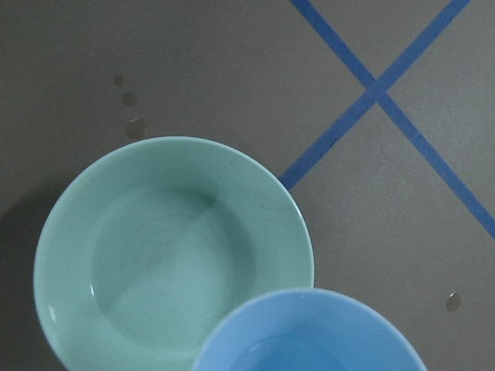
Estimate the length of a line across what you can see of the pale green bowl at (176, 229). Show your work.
Physical size: about 11.6 cm
Opposite edges: (59, 357), (263, 166)
Apparent size = sqrt((263 - 59)^2 + (357 - 166)^2) = 279 px
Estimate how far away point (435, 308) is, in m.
0.27
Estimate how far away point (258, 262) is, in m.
0.23
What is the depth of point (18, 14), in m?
0.22
